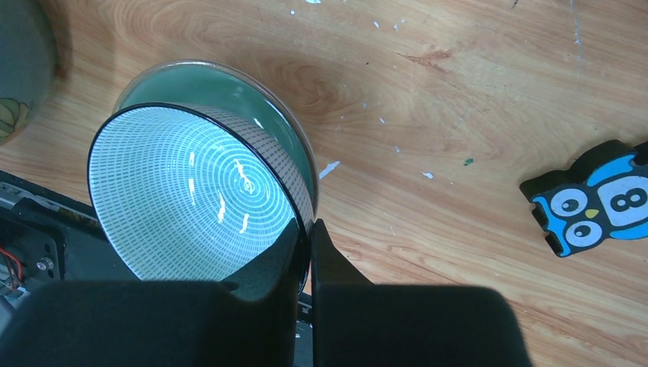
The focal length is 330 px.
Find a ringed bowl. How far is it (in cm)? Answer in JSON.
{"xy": [199, 191], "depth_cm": 18.1}
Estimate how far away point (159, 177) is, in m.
0.171
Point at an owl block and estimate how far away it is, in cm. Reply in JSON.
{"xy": [592, 202], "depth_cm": 17.9}
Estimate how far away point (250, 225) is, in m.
0.182
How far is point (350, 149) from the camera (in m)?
0.216
